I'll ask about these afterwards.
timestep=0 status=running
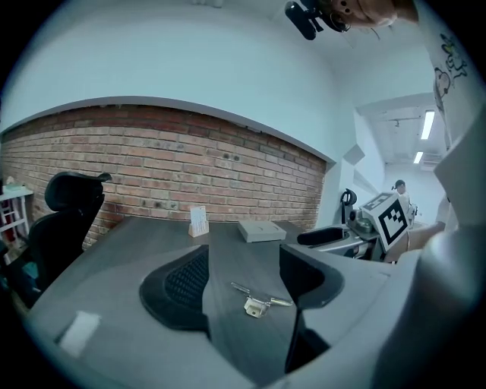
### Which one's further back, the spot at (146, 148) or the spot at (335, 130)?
the spot at (335, 130)

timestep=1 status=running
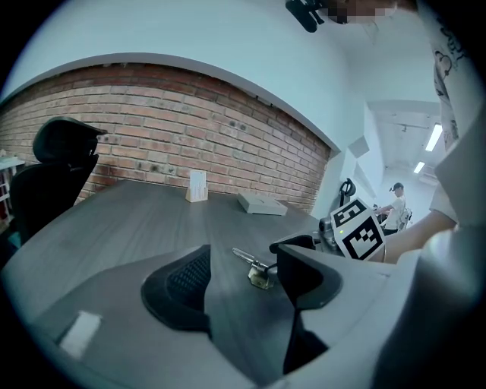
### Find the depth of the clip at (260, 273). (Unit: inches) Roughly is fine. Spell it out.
nine inches

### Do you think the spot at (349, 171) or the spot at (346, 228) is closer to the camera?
the spot at (346, 228)

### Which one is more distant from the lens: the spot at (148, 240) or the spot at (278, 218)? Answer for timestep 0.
the spot at (278, 218)

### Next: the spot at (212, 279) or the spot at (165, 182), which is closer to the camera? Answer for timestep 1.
the spot at (212, 279)

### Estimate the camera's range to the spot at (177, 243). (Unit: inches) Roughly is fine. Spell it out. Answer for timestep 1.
nine inches

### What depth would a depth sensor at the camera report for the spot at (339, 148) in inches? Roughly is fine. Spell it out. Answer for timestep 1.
thirty-seven inches

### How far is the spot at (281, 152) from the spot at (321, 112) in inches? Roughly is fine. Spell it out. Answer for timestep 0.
twenty-five inches

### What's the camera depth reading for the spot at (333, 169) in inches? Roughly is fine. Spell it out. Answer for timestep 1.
forty-two inches

